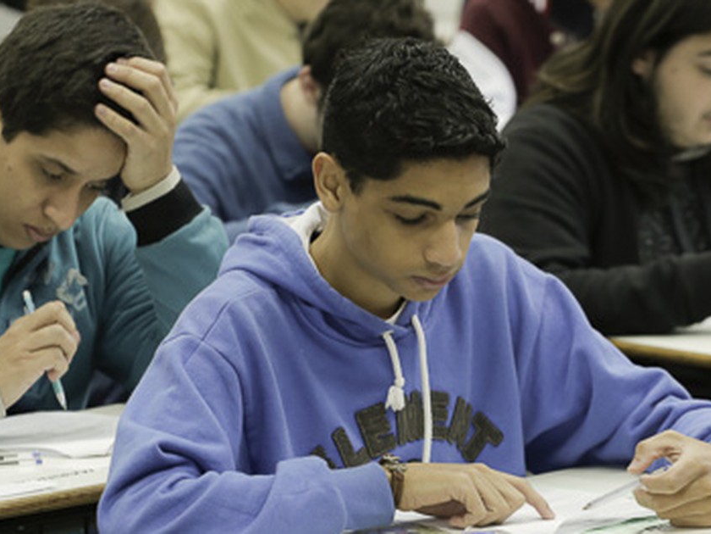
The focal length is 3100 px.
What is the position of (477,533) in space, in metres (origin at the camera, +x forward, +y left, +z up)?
(3.45, -0.14, -0.30)

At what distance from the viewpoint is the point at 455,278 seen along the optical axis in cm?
419

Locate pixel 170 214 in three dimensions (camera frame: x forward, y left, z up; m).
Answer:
(4.98, 0.30, 0.08)

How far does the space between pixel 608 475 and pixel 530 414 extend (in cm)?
16

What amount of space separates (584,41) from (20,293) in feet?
7.26

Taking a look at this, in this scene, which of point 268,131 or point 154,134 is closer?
point 154,134

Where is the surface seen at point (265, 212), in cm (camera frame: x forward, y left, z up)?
(675, 20, 12)

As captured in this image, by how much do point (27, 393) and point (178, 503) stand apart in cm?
173

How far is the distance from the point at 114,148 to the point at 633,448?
0.97 m

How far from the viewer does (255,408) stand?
3.65 m

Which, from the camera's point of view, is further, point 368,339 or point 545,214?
point 545,214

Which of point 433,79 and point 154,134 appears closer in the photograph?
point 433,79

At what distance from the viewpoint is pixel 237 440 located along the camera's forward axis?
359cm

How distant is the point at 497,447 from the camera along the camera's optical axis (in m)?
4.14

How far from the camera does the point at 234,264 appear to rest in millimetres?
3860

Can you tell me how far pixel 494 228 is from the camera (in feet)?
20.8

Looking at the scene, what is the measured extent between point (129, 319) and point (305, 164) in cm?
173

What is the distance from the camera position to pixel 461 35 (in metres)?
11.0

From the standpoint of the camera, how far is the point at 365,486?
3387mm

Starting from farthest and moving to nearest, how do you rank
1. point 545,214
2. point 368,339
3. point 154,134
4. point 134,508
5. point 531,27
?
point 531,27 → point 545,214 → point 154,134 → point 368,339 → point 134,508

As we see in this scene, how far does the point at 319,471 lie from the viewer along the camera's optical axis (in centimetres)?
336

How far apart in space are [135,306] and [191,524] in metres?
2.00

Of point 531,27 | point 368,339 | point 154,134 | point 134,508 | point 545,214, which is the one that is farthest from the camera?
point 531,27
